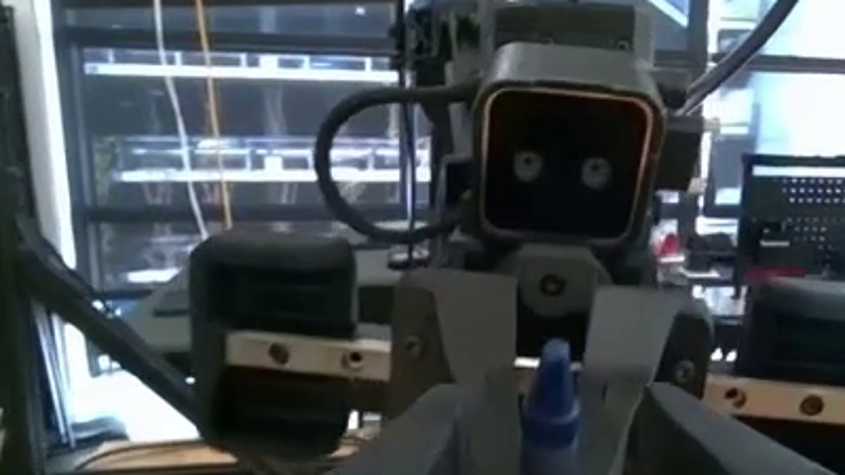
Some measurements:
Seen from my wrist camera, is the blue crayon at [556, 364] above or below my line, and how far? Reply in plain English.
6 mm up.
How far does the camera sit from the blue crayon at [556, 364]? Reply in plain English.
Maybe 112 mm.
